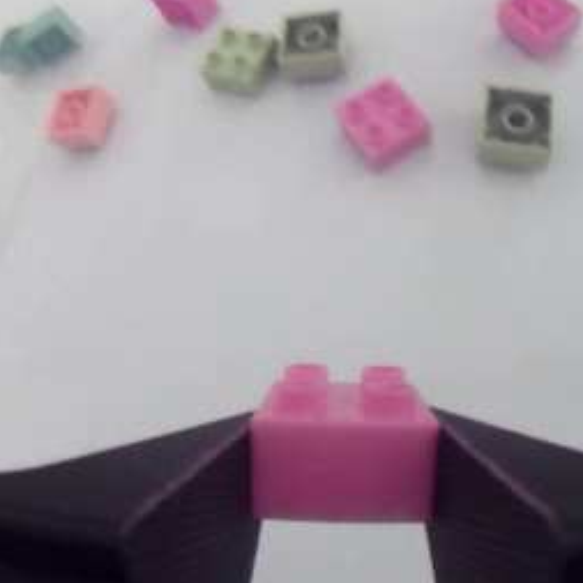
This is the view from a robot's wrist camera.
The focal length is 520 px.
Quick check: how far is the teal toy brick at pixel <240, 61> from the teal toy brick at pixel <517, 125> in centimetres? Looks like 13.8 centimeters.
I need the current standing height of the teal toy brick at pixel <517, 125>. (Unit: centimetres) Its top is 2.2 centimeters up.
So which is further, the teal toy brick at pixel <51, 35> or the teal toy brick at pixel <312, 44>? Looks like the teal toy brick at pixel <51, 35>.
